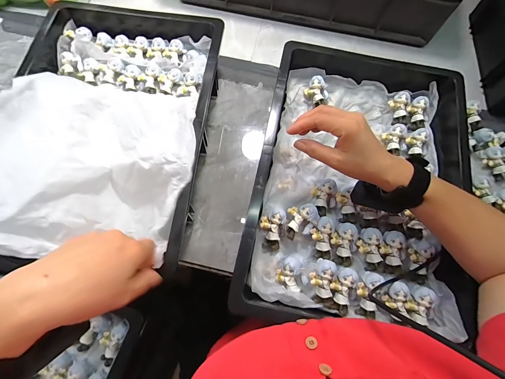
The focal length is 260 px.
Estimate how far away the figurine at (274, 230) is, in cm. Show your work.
Edges: (278, 208), (268, 249)
Real size ≈ 6.3 cm
Apparent size = √((278 − 268)² + (249 − 208)²) = 42 px
Depth = focal length × real size ÷ apparent size = 260 × 6.3 ÷ 42 = 39.0 cm
